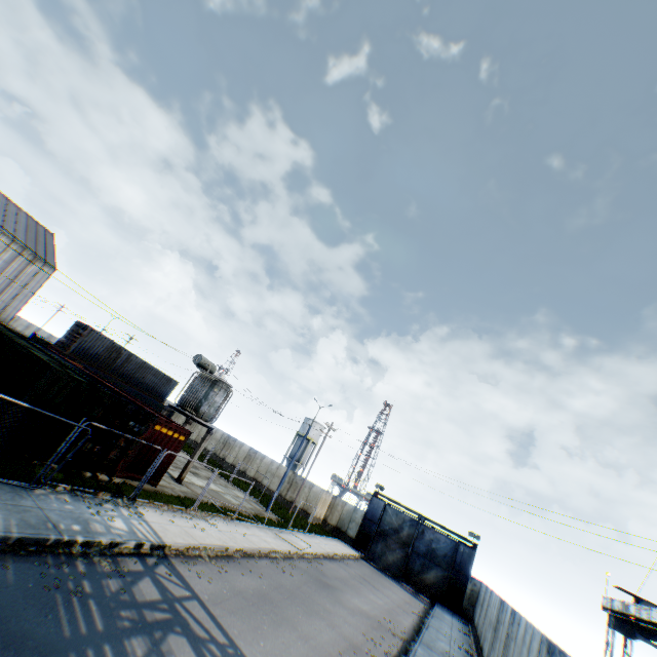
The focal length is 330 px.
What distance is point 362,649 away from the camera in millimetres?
11945

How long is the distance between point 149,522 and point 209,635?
5.49 m

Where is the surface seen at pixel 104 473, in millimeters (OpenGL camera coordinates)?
(-9746, -6312, -14273)

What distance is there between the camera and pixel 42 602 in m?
6.19

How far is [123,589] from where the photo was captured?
25.7ft

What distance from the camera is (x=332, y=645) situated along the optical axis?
10930 mm

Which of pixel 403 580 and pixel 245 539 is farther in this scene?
pixel 403 580

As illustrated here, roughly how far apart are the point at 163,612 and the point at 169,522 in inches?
231

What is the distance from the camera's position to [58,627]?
5.83 m

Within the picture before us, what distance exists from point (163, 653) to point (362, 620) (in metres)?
11.8

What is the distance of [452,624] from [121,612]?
86.9 feet

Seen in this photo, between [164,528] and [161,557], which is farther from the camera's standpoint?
[164,528]

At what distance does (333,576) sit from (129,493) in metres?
13.1

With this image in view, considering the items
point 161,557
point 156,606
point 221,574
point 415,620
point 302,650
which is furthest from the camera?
point 415,620

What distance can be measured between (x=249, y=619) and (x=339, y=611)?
675cm

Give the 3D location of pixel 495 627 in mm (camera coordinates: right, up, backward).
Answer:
(7986, -14326, -15727)

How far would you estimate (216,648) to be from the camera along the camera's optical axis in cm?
761

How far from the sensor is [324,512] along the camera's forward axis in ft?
123

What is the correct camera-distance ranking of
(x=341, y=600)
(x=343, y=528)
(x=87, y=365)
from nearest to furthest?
(x=341, y=600), (x=87, y=365), (x=343, y=528)

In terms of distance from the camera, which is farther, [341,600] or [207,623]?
[341,600]

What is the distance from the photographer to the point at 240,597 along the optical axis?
10.6 metres

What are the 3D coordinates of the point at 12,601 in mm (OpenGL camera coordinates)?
(-5627, -4858, -5855)

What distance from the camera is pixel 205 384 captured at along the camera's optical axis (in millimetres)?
21094
